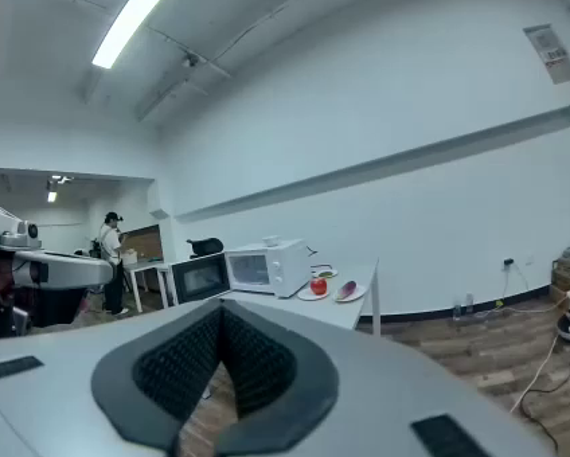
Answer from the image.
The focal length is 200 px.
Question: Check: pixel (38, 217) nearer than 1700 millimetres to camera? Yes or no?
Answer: no

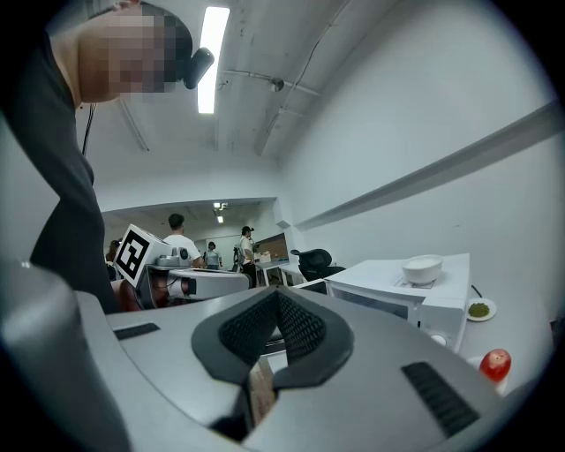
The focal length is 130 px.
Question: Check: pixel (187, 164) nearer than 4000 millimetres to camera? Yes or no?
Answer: yes

